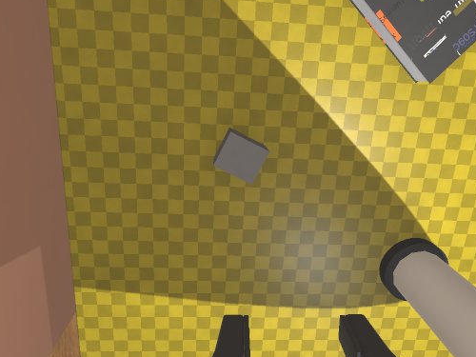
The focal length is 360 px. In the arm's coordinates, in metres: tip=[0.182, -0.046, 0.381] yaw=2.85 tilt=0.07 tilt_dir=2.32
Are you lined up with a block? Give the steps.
Block: pixel (240, 155)
Spot straight below the gripper: (240, 157)
Gap right in the image ≈ -0.001 m
Gap up in the image ≈ 0.003 m
Image right, in the arm's axes = (cos(yaw), sin(yaw)) = (cos(2.85), sin(2.85)) = (-0.958, 0.287)
Image up, in the arm's axes = (-sin(yaw), cos(yaw)) = (-0.287, -0.958)
Move = gap right × image right + gap up × image up = -0.001 × (-0.958, 0.287) + 0.003 × (-0.287, -0.958) = (0.000, -0.003) m
Target = tip + move = (0.182, -0.046) + (0.000, -0.003) = (0.182, -0.049) m
Distance to move = √(0.000² + (-0.003)²) = 0.003 m
Lined up (within 0.02 m)? 0.003 < 0.02, so yes
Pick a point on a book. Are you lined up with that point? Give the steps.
Book: pixel (426, 3)
Spot straight below the gripper: (240, 157)
Gap right in the image ≈ 0.198 m
Gap up in the image ≈ 0.162 m
Image right, in the arm's axes = (cos(yaw), sin(yaw)) = (cos(2.85), sin(2.85)) = (-0.958, 0.287)
Image up, in the arm's axes = (-sin(yaw), cos(yaw)) = (-0.287, -0.958)
Move = gap right × image right + gap up × image up = 0.198 × (-0.958, 0.287) + 0.162 × (-0.287, -0.958) = (-0.236, -0.098) m
Target = tip + move = (0.182, -0.046) + (-0.236, -0.098) = (-0.054, -0.144) m
Distance to move = √((-0.236)² + (-0.098)²) = 0.256 m
Lined up (within 0.02 m)? 0.256 ≥ 0.02, so no
